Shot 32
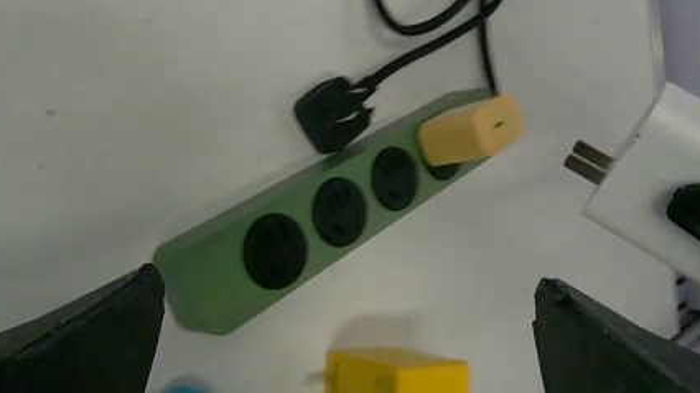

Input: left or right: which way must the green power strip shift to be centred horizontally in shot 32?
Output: right
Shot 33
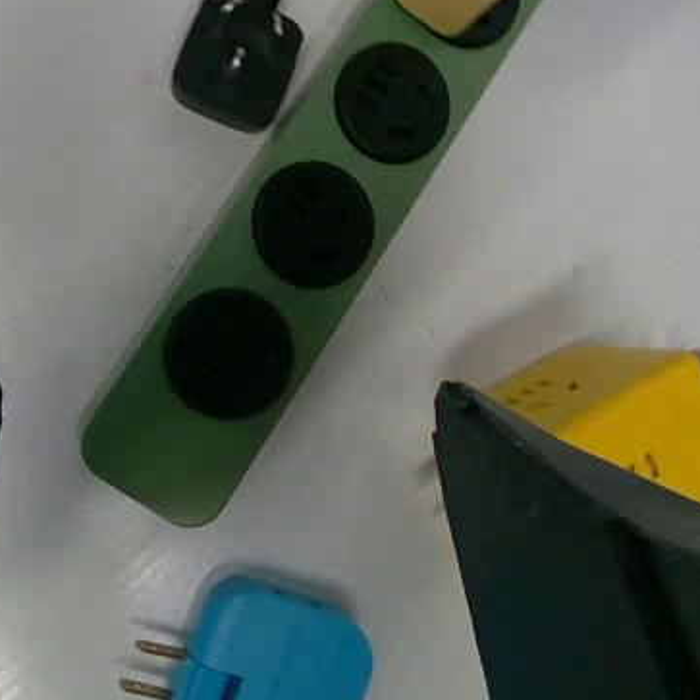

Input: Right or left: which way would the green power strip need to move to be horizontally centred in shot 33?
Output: right
